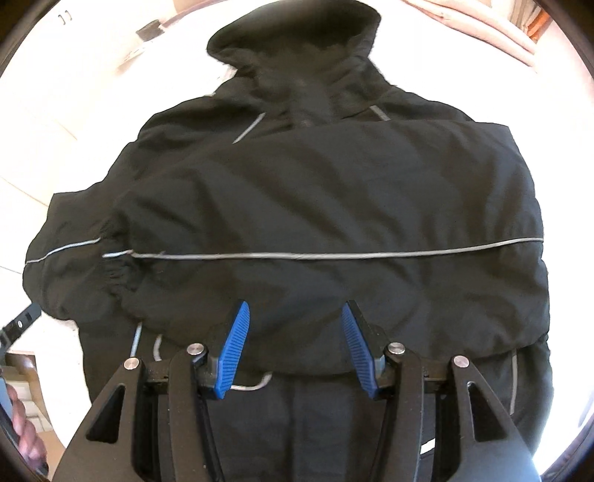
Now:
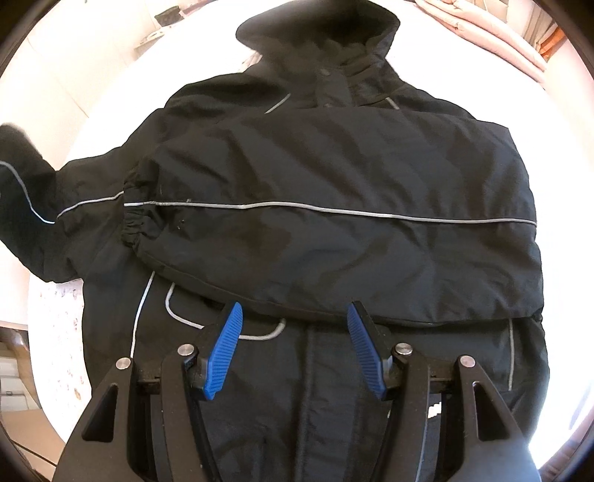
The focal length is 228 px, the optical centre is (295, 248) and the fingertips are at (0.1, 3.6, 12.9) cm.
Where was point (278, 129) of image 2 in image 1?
[248, 162]
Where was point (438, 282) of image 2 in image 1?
[433, 323]
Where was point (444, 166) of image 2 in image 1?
[440, 185]
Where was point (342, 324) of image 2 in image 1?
[327, 376]
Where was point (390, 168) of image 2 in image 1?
[376, 196]
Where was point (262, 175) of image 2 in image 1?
[232, 221]
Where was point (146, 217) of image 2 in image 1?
[126, 268]
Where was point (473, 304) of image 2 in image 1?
[470, 344]
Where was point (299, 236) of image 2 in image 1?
[278, 286]
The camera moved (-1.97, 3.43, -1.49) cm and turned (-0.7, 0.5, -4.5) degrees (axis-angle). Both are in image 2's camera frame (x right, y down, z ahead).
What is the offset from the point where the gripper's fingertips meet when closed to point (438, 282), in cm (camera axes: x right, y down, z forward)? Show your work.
Match in image 1: (433, 323)
Lens distortion: too large to triangulate
Depth ≈ 15.7 cm
Right of the camera ≈ 11.6 cm
Down from the camera ≈ 2.8 cm
From the fingertips = (right, down, depth) − fingertips = (11.6, 2.8, 15.7) − (0.1, 3.6, 12.9) = (11.5, -0.8, 2.8) cm
Between the fingers? no
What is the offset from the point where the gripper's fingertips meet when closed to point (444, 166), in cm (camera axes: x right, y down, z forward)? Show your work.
Match in image 1: (440, 185)
Lens distortion: too large to triangulate
Depth ≈ 17.9 cm
Right of the camera ≈ 14.8 cm
Down from the camera ≈ -8.1 cm
From the fingertips = (right, down, depth) − fingertips = (14.8, -8.1, 17.9) − (0.1, 3.6, 12.9) = (14.7, -11.7, 5.0) cm
Between the fingers? no
